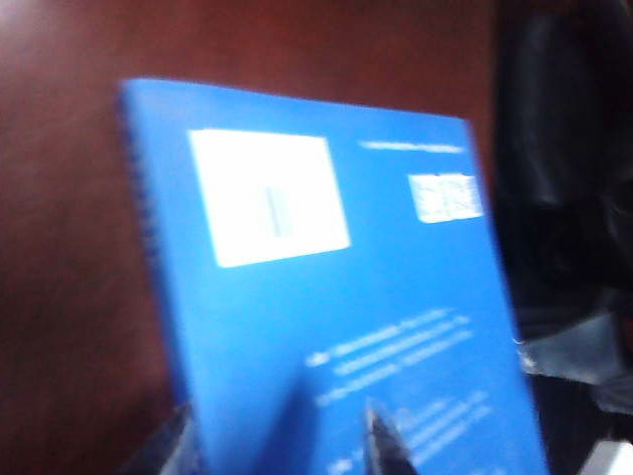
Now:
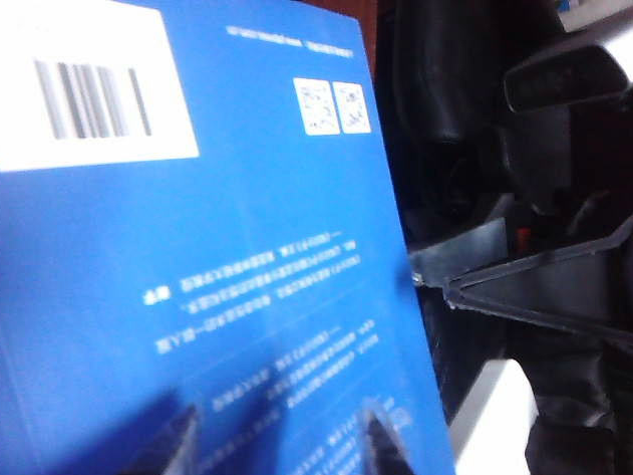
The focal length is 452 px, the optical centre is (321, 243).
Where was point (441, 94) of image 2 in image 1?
[540, 161]
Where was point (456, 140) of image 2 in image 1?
[556, 206]
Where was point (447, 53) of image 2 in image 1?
[546, 121]
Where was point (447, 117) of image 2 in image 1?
[546, 183]
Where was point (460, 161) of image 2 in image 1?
[561, 226]
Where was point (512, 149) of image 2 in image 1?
[618, 216]
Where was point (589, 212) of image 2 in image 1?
out of view
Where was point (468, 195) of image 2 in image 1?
[570, 261]
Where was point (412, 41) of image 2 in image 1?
[509, 111]
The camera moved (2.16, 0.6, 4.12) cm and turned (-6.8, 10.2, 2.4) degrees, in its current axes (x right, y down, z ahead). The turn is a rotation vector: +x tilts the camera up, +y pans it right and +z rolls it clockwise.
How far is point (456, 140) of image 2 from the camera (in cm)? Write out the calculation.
In image 1: (556, 206)
Lens distortion: small
With the camera's turn undone = (556, 206) rotated by (6.8, -10.2, -2.4) degrees = (462, 148)
Shift in y = 148 − 140 = 8 px, too small to triangulate
Depth by eye ≈ 90.7 cm
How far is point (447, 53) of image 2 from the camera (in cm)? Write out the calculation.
In image 1: (546, 121)
Lens distortion: small
With the camera's turn undone = (546, 121) rotated by (6.8, -10.2, -2.4) degrees = (453, 64)
Shift in y = 64 − 53 = 11 px
Pixels from centre = 64 − 243 = -179 px
Depth = (focal length × move down − pixels from centre × move ahead) / shift = (452 × 0.6 − (-179) × 4.12) / 11 = (271.2 − (-737.48)) / 11 = 1008.68 / 11 = 91.7 cm
